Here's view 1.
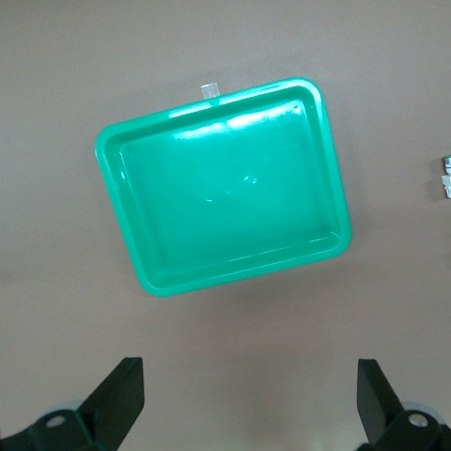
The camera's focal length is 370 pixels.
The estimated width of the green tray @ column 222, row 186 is 33 cm.
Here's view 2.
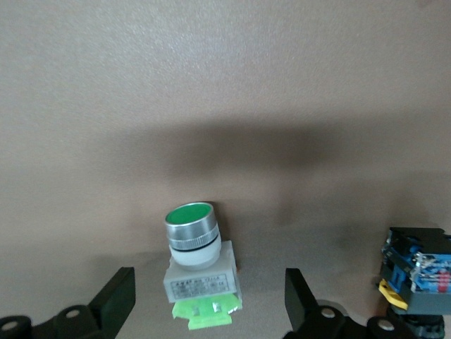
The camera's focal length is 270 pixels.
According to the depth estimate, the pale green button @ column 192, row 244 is 14 cm from the camera.
